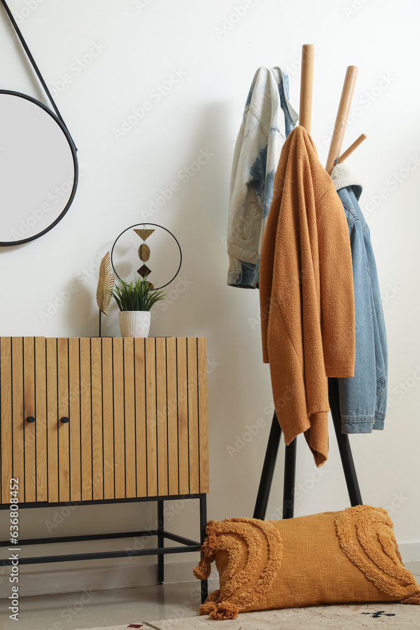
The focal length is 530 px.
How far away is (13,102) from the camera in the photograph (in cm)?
184

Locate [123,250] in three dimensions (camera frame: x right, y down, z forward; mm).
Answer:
(-308, -231, 1913)

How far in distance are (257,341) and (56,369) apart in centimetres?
80

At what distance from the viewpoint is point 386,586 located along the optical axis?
4.80 ft

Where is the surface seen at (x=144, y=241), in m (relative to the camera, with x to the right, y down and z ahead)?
(-0.24, -0.27, 1.94)

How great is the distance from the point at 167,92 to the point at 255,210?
604mm

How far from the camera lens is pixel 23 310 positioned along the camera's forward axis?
183 centimetres

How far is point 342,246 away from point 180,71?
100 cm

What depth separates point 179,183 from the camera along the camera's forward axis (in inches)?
79.5

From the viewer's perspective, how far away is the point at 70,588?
1754 millimetres

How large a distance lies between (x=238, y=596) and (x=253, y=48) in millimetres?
1939

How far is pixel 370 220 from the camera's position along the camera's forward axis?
221 cm

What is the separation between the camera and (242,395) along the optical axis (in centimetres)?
200

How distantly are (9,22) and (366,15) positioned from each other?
1439 millimetres

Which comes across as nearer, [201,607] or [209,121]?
[201,607]

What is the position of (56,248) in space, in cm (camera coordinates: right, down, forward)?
(-54, -23, 188)

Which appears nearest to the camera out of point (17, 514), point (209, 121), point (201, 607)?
point (201, 607)

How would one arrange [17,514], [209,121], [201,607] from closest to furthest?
[201,607] → [17,514] → [209,121]

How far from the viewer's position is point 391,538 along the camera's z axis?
1553mm

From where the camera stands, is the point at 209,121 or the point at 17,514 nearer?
the point at 17,514

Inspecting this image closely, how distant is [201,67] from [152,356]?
1.18 metres

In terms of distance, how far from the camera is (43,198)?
1.86 meters

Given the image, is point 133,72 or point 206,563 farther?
point 133,72
